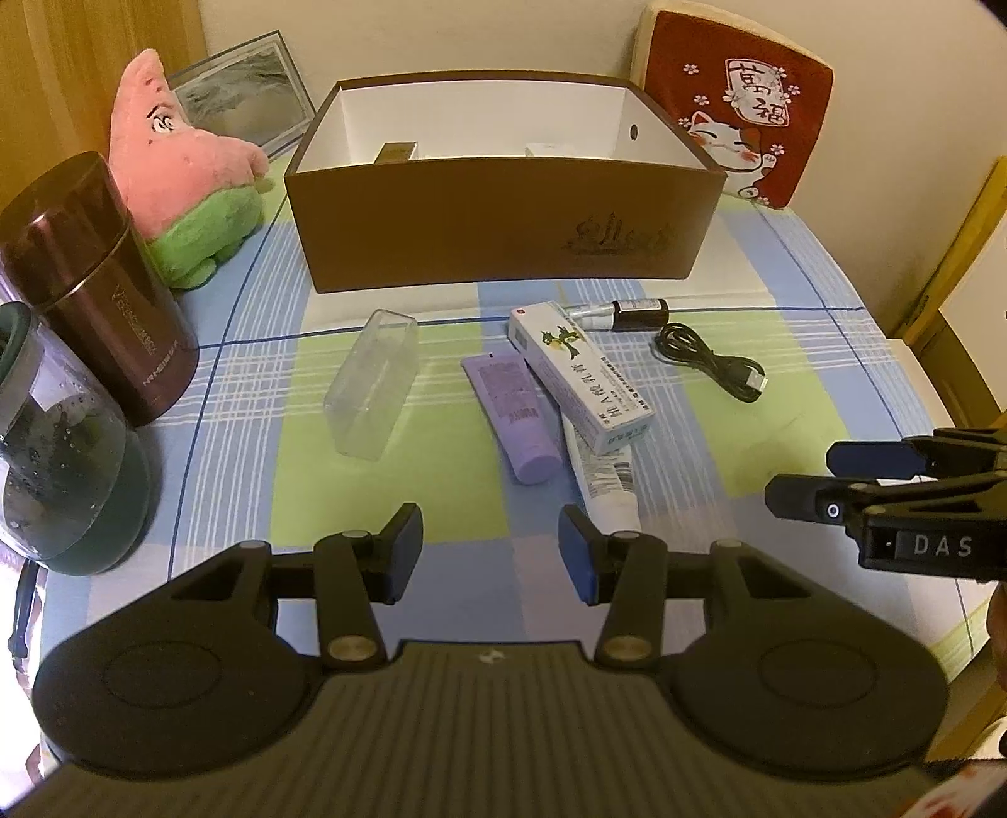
Question: Give me the depth of the white carton. Answer in cm.
Answer: 28.4

Question: the white carton, width
Answer in cm.
Answer: 4.5

Question: What is the depth value of the brown box? Answer in cm.
Answer: 33.4

Question: Please give distance of the white carton @ 592,393 from the brown box @ 627,206. Answer in cm.
Answer: 16.2

